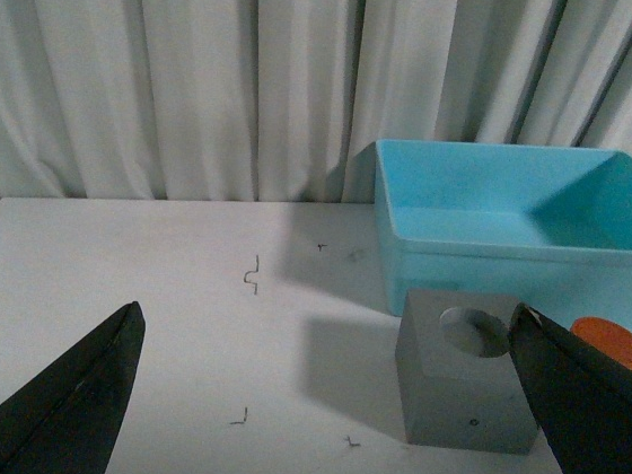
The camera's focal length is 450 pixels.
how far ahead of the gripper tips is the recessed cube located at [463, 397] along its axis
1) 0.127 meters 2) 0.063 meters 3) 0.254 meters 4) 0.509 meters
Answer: 1)
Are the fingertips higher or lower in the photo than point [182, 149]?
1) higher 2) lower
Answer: 2)
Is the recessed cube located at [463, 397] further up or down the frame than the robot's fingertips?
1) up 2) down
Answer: 2)
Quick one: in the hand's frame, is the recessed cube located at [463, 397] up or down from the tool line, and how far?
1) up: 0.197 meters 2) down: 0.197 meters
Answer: 2)
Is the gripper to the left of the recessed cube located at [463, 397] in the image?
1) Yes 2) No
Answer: 1)
